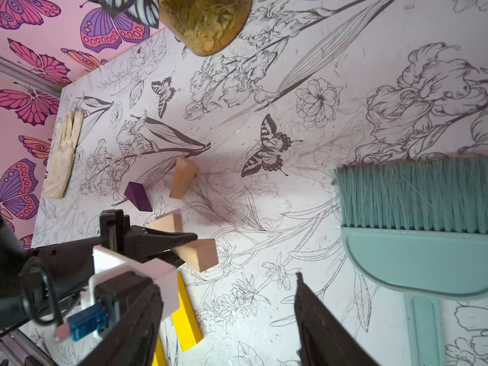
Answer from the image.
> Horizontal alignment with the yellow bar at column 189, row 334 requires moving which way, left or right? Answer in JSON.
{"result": "left"}
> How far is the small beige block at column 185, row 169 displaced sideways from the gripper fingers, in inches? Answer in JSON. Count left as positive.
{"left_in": 2.6}
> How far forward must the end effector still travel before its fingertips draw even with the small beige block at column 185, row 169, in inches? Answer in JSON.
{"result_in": 9.2}
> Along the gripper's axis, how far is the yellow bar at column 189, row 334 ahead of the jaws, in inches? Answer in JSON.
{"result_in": 4.0}
